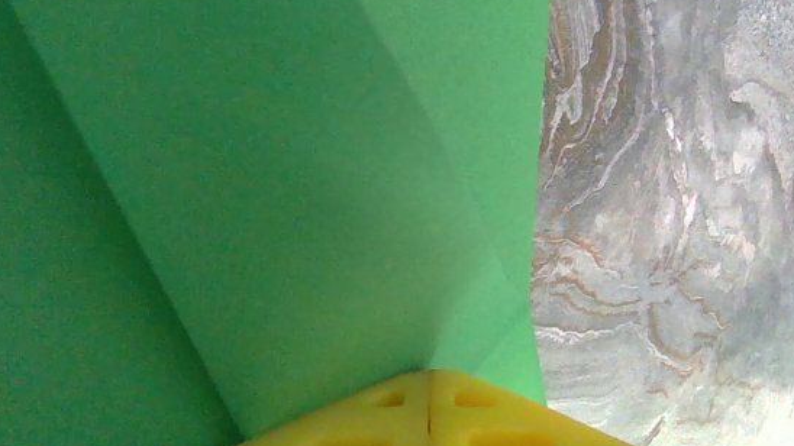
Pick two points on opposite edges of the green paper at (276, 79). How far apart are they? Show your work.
Actual size ≈ 3.5 cm
Edges: (103, 172), (373, 28)
Size in pixels = √((373 - 103)² + (172 - 28)²) = 306 px
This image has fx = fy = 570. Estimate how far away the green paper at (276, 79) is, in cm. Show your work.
Depth = focal length × actual size / size in pixels = 570 × 3.5 / 306 = 6.5 cm
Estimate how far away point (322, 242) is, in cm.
7.1
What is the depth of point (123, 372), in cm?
6.0
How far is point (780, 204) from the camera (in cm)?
20.4
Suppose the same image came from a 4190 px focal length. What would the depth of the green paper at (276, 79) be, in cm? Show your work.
Depth = focal length × actual size / size in pixels = 4190 × 3.5 / 306 = 47.9 cm
